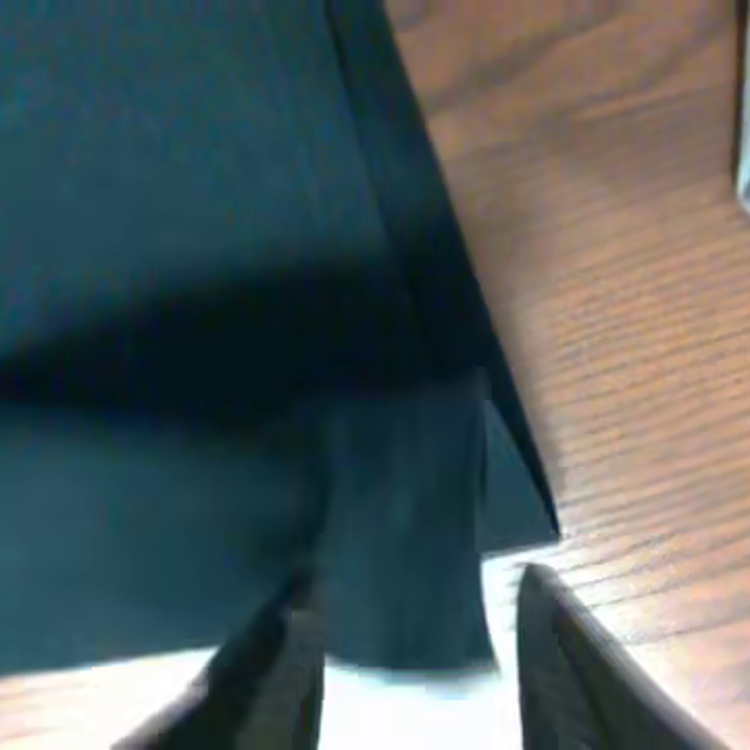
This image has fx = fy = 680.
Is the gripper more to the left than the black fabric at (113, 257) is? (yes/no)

no

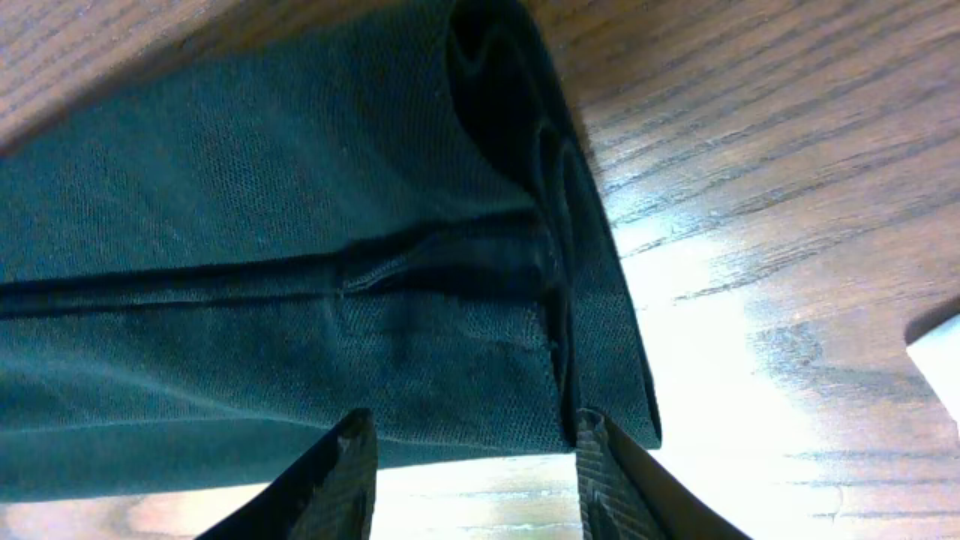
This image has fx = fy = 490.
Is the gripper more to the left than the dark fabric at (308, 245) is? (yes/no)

no

